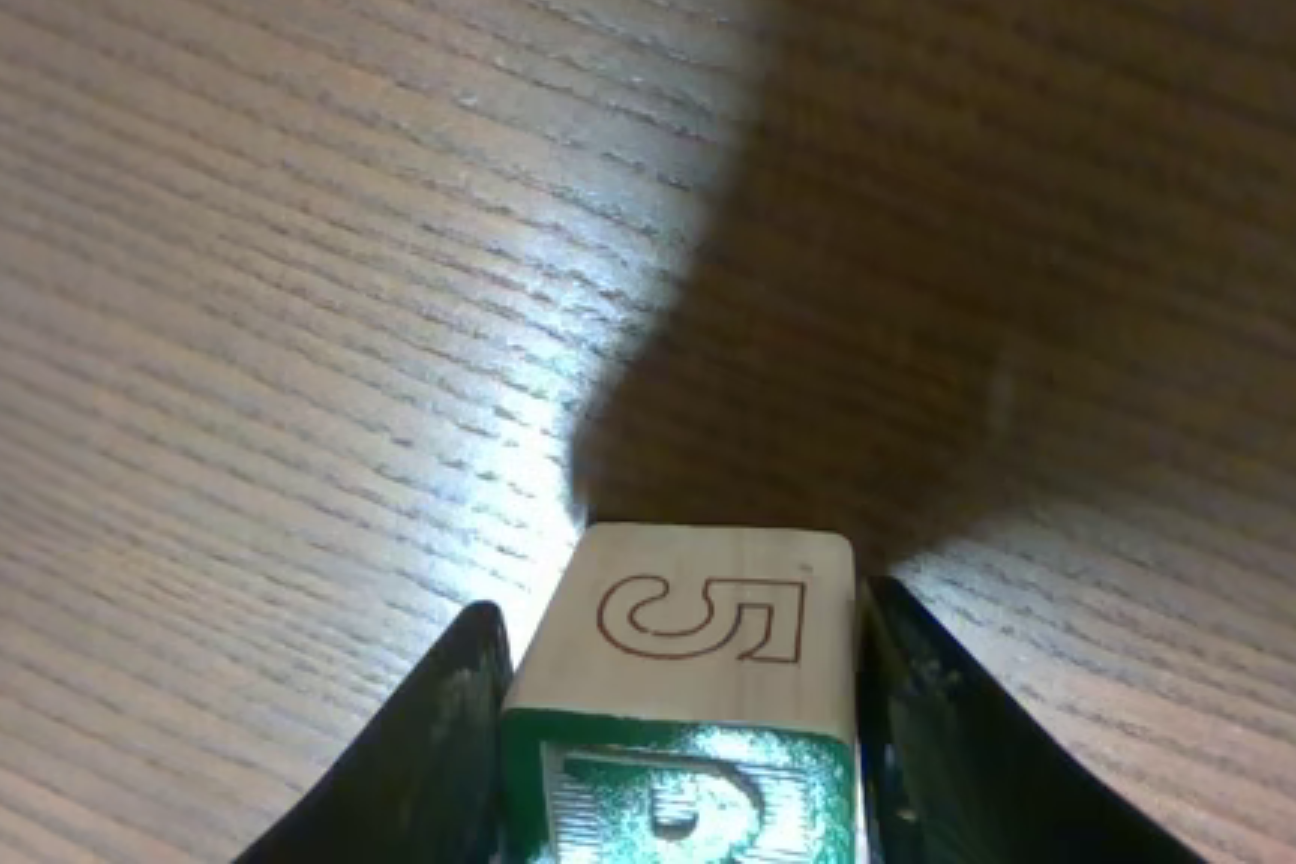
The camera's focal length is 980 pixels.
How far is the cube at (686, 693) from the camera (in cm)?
8.0
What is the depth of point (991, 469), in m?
0.099
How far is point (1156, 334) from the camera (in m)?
0.091
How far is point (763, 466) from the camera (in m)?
0.104
